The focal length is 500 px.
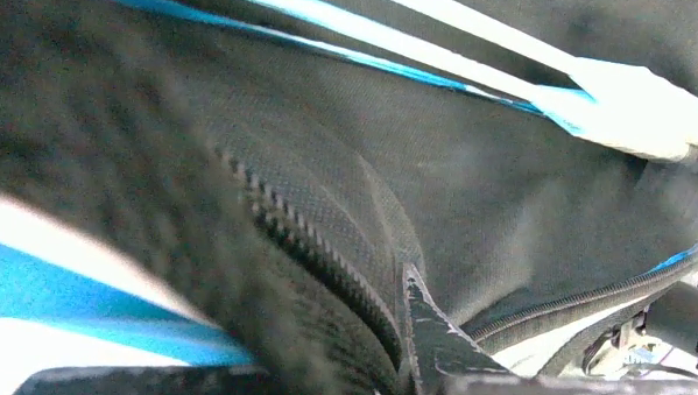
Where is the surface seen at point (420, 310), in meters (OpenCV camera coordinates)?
(0.015, 0.023, 0.102)

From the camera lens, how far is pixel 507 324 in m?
0.24

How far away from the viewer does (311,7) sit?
215 millimetres

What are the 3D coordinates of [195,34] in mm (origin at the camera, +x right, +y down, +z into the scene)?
(-58, -62, 199)

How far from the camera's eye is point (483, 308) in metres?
0.24

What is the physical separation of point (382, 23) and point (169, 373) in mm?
220

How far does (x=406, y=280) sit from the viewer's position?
12.3cm

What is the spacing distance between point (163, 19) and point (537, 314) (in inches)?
8.50

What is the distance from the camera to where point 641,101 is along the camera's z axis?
29.9 cm

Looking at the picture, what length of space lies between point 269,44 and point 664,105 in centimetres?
25.0

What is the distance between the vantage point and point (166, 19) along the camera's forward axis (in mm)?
193

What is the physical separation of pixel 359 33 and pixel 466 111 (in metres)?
0.08

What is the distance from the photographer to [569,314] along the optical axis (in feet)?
0.85

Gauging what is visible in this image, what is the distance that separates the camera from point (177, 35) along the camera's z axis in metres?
0.20

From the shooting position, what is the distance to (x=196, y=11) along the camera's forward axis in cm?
19.6

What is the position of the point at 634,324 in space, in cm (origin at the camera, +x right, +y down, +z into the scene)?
(28.1, 12.5, 46.9)

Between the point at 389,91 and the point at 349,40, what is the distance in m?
0.03
